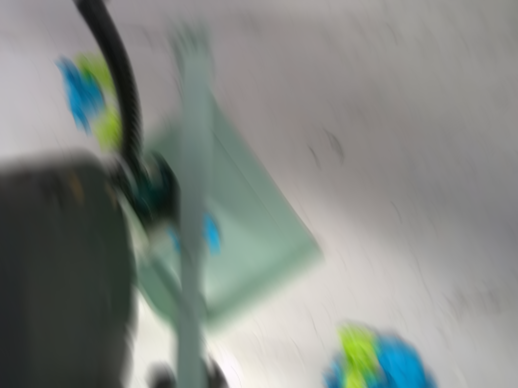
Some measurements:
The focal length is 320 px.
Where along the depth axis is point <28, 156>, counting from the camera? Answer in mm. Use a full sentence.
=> The distance from the camera to point <28, 156> is 268 mm.
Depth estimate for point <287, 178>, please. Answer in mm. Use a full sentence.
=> Measured from the camera, point <287, 178> is 264 mm away.
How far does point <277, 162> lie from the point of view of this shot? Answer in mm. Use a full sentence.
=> The camera depth at point <277, 162> is 265 mm.
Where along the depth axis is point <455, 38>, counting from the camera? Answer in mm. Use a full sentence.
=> From where the picture was taken, point <455, 38> is about 269 mm away.
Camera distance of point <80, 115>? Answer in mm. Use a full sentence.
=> The z-distance from the camera to point <80, 115> is 262 mm.
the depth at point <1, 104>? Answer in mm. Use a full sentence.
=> From the lens, point <1, 104> is about 271 mm away.
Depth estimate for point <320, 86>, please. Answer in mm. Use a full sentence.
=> As far as I can tell, point <320, 86> is 268 mm from the camera.
